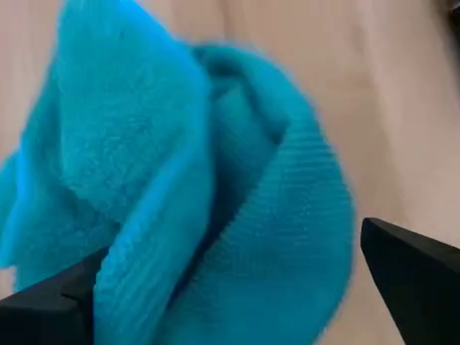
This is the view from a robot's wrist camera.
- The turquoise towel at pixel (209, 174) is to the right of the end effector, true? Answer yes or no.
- No.
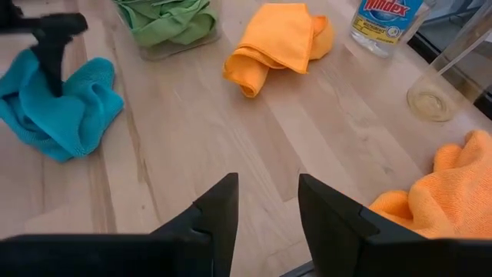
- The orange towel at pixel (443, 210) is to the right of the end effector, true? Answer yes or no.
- Yes.
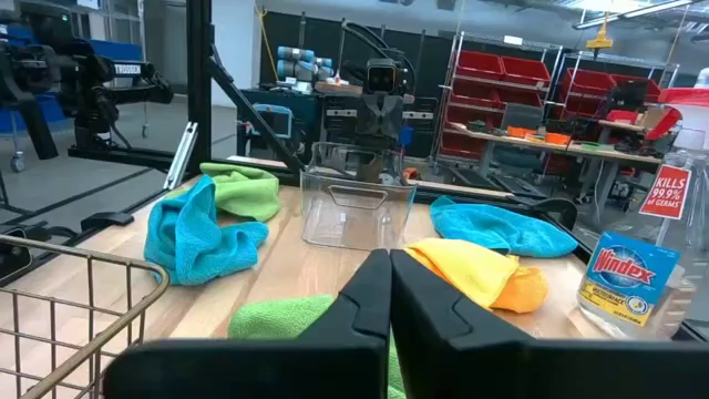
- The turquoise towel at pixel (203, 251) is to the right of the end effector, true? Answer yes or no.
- No.
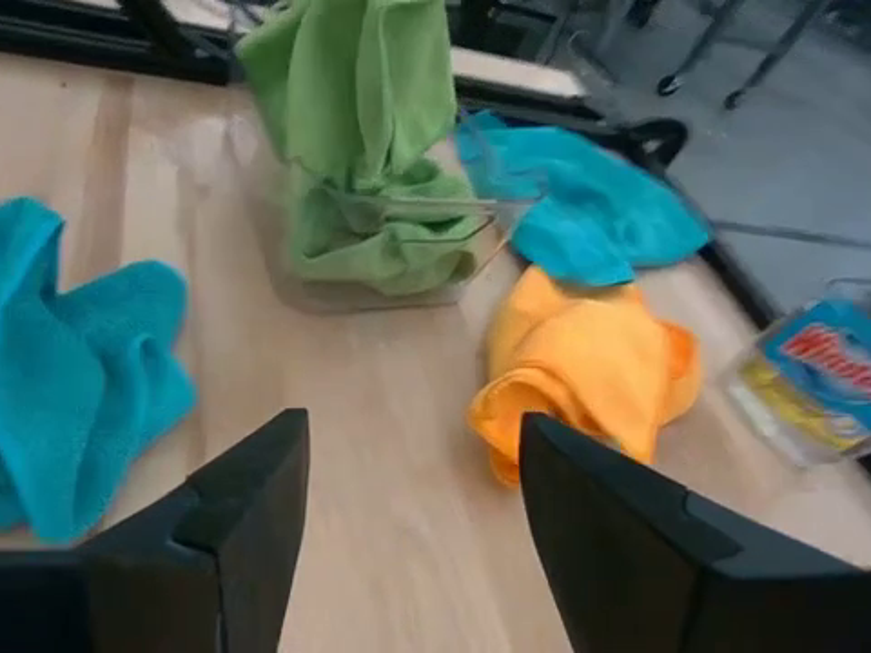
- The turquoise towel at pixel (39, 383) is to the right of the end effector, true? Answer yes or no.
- No.
